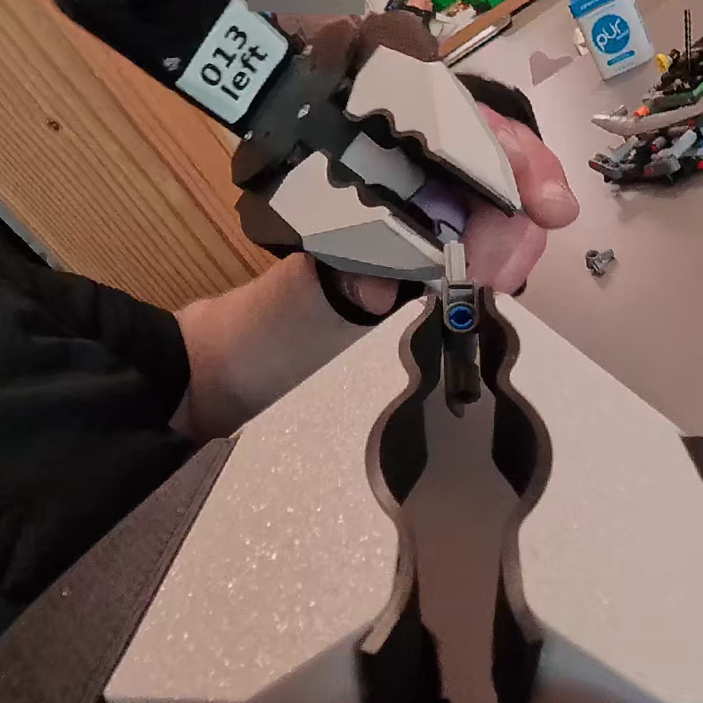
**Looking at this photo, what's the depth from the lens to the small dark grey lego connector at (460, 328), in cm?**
About 13.7 centimeters.

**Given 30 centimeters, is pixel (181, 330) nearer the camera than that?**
No.

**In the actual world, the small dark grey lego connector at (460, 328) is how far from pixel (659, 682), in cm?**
About 8.4 centimeters.

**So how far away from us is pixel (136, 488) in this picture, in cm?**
About 33.3 centimeters.

